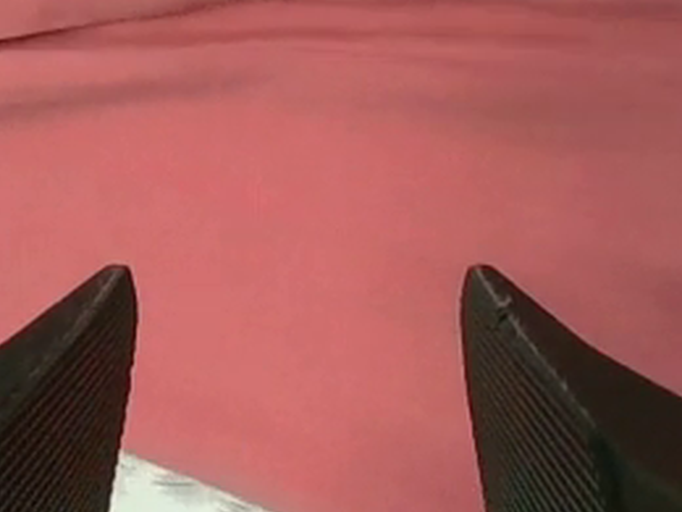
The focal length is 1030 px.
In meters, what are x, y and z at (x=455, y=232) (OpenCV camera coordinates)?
(0.025, -0.006, 0.234)

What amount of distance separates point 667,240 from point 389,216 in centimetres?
6.7

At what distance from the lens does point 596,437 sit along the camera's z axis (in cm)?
8.8

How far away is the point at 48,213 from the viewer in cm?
32.5

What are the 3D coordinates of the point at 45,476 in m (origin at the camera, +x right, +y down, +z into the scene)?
(-0.027, 0.020, 0.096)

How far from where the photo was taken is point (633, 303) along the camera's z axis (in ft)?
0.689

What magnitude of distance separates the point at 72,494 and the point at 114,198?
0.206 meters

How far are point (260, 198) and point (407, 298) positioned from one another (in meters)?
0.051

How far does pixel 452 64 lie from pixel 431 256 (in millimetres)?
44

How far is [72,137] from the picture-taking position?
12.35 inches

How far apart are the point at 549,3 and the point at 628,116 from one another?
1.16 inches

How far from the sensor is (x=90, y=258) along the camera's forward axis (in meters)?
0.316

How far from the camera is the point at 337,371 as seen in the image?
0.261 m

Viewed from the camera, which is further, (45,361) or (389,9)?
(389,9)

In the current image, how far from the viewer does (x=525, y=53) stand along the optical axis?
218 mm

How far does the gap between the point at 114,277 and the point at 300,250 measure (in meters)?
0.124

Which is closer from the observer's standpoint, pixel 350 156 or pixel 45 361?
pixel 45 361

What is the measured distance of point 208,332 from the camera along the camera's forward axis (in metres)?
0.287

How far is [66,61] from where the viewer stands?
0.311 m

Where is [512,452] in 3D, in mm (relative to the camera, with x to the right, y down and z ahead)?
(18, 20, 109)
